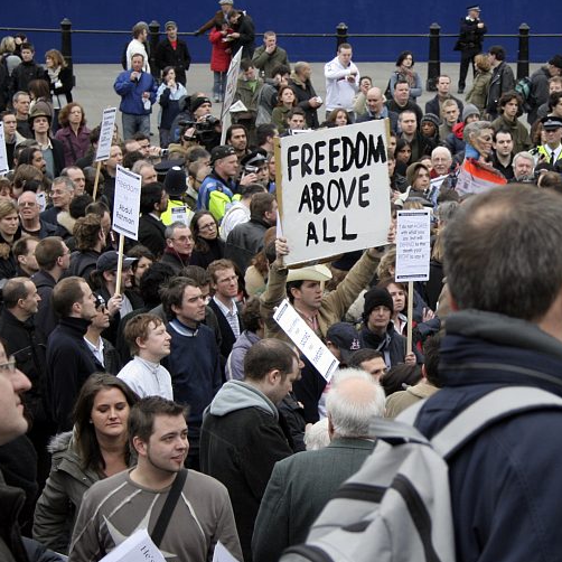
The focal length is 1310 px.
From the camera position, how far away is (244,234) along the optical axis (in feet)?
32.5

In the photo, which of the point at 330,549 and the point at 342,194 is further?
the point at 342,194

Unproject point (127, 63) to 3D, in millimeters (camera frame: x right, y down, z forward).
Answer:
(-2493, -3526, 21198)

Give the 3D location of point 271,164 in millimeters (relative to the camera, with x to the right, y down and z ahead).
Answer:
(-93, -1138, 12756)

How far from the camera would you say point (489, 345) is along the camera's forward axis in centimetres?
213

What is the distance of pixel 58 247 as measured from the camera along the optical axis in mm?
8669

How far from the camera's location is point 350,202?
317 inches

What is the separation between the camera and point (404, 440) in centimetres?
212

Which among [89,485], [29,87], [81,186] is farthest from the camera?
[29,87]

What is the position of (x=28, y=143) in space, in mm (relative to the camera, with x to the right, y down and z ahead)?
(-2692, -1463, 13949)

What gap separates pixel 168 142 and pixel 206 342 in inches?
475

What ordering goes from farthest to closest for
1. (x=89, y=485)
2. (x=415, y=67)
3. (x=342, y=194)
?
(x=415, y=67) → (x=342, y=194) → (x=89, y=485)

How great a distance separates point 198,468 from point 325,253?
1541 millimetres

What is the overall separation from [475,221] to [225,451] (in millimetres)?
3733

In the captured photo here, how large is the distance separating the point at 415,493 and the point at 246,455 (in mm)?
3734

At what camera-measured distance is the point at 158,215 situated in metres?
11.0

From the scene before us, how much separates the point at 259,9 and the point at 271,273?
23.3m

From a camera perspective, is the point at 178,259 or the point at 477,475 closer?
the point at 477,475

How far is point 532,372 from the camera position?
6.88 feet

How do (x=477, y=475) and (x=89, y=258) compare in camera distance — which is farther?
(x=89, y=258)

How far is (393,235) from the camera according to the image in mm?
9034

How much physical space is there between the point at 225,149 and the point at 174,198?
2.16 ft

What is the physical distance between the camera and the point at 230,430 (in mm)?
5796
